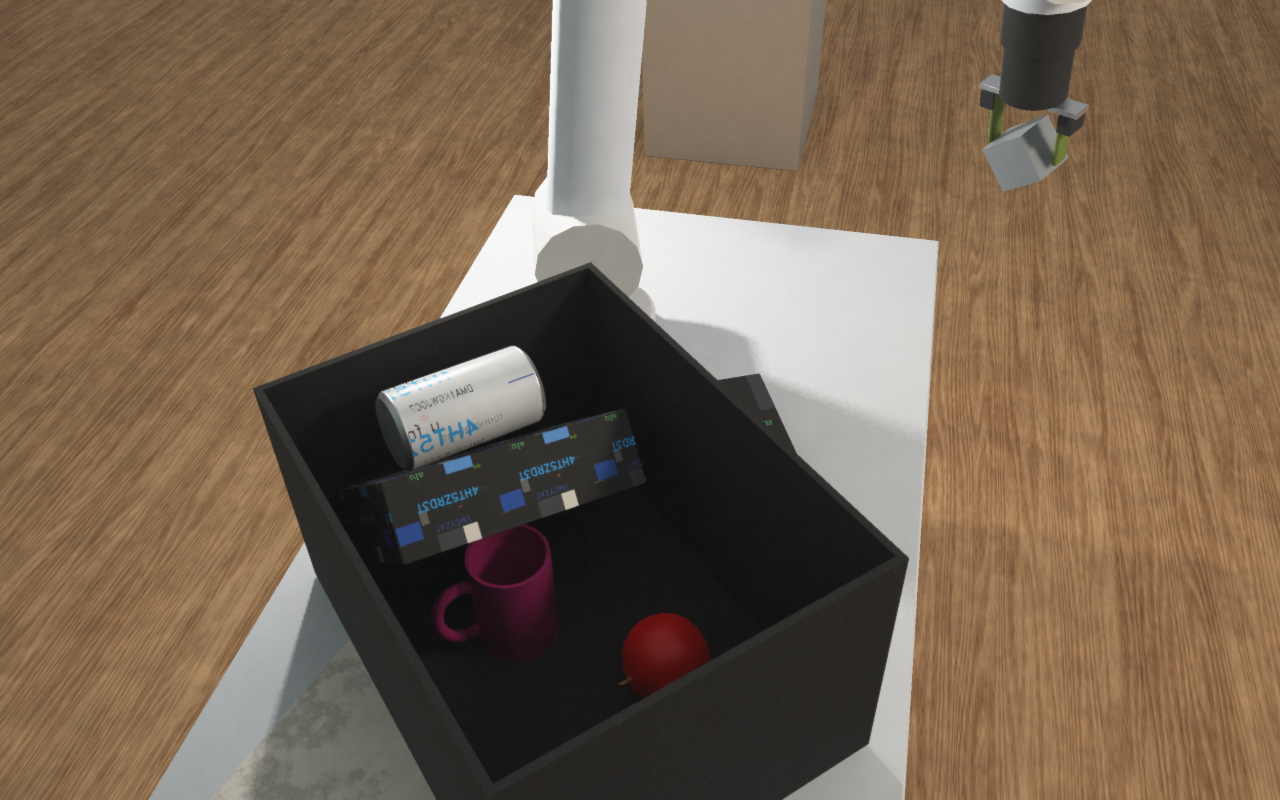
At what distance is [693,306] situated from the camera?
1.278 meters

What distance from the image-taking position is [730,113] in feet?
8.981

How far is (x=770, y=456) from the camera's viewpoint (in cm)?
79.9

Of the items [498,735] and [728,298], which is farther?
[728,298]

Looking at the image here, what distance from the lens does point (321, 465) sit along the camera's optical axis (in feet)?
2.997

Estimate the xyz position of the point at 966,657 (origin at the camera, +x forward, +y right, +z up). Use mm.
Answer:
(1700, 504, -397)

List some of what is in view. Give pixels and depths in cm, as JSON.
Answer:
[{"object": "mug", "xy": [506, 609], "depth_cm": 86.2}, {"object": "block", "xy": [1023, 153], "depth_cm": 110.7}]

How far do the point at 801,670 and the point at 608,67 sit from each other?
56.6 centimetres

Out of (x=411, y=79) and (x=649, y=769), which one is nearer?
(x=649, y=769)

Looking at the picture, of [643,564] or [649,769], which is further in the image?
[643,564]

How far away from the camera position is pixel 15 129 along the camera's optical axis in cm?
306.1

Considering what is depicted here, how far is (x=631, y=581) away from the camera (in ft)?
3.181

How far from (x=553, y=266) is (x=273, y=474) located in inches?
44.40

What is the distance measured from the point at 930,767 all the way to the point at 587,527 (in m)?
0.820

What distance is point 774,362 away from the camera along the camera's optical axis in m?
1.199

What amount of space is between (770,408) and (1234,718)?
100.1 centimetres

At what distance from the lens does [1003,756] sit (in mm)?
1574

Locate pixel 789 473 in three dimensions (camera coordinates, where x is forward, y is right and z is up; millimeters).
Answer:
(784, 106, -52)
